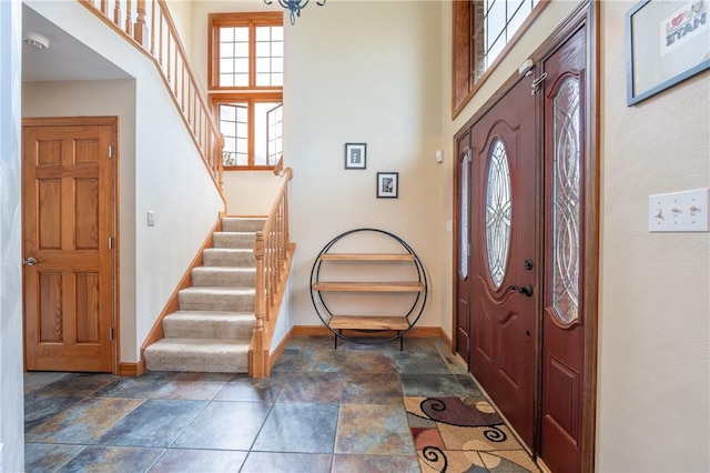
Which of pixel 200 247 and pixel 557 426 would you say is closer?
pixel 557 426

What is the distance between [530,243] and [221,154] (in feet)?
13.3

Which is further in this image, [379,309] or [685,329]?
[379,309]

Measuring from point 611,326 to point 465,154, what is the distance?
1.92 meters

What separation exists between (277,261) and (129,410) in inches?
60.0

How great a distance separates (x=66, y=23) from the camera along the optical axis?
6.36 ft

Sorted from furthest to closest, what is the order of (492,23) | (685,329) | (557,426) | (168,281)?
1. (168,281)
2. (492,23)
3. (557,426)
4. (685,329)

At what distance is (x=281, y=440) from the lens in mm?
1753

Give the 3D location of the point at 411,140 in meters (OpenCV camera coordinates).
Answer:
(0.63, -1.08, 3.54)

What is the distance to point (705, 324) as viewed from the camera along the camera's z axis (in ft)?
2.65

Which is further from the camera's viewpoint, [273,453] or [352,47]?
[352,47]

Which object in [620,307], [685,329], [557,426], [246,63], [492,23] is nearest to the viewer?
[685,329]

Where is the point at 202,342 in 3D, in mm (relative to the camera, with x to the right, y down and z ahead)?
(-1335, 927, 2746)

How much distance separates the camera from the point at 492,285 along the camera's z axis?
214 centimetres

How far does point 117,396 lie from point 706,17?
3386 millimetres

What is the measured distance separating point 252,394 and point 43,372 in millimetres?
1847

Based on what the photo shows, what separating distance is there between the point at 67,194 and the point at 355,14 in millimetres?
3331

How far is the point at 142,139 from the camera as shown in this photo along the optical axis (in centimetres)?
262

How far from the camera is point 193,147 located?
3.49 metres

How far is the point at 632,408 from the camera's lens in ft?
3.39

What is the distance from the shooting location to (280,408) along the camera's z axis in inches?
81.4

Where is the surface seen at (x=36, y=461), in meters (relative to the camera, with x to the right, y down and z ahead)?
(-1.63, 1.15, 1.60)

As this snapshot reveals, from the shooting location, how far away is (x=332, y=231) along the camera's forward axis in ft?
11.7
